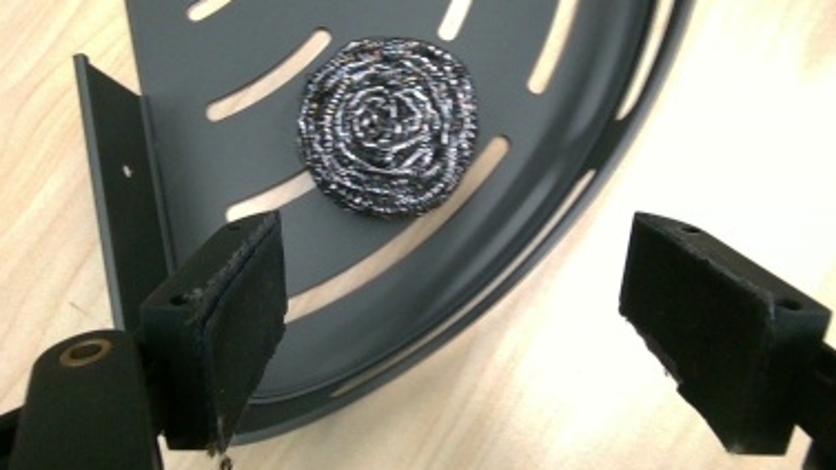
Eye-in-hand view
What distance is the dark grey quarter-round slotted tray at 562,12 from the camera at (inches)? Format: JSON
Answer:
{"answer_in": 7.5}
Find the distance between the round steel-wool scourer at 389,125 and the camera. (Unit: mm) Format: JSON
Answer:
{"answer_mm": 142}
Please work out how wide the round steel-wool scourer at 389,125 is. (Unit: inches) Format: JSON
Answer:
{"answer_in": 2.2}
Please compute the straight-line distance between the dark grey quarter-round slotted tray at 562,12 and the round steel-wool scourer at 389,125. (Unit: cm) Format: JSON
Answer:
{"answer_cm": 9.8}
